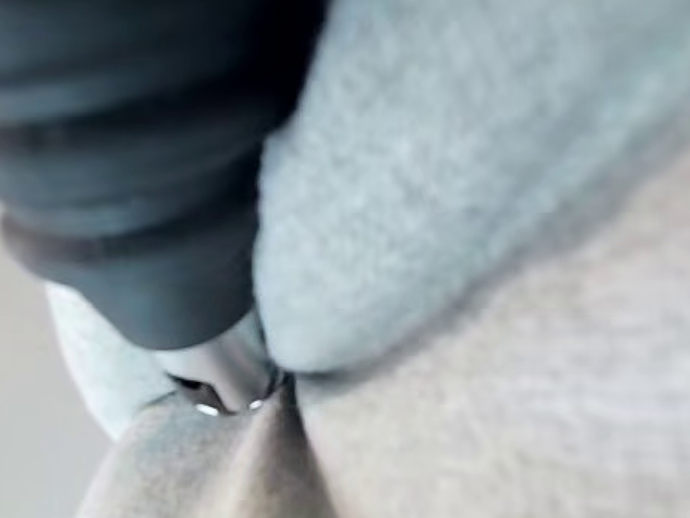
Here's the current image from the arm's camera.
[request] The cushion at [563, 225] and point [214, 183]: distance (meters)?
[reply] 0.045 meters
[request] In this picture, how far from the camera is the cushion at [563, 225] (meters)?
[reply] 0.055 meters
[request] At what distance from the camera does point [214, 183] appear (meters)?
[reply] 0.064 meters
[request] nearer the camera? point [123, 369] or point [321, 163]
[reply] Point [321, 163]
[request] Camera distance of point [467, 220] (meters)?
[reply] 0.061 meters
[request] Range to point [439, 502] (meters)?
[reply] 0.060 meters
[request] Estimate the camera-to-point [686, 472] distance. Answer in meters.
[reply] 0.045 meters
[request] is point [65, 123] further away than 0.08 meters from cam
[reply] No
